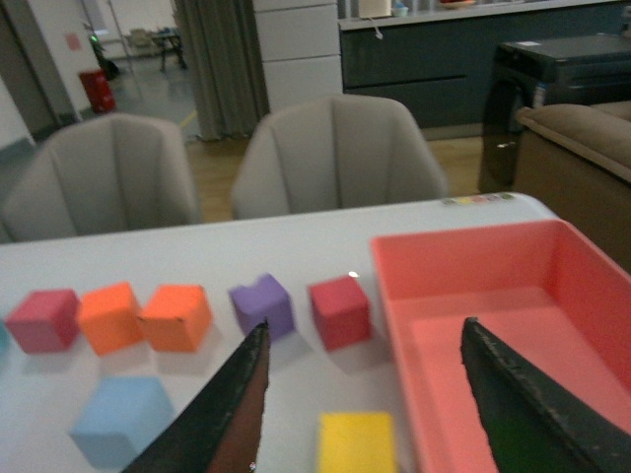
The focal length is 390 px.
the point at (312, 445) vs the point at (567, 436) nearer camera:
the point at (567, 436)
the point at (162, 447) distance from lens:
2.5 in
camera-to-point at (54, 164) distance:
36.9 in
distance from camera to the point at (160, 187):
37.5 in
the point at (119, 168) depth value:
38.1 in
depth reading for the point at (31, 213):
36.5 in
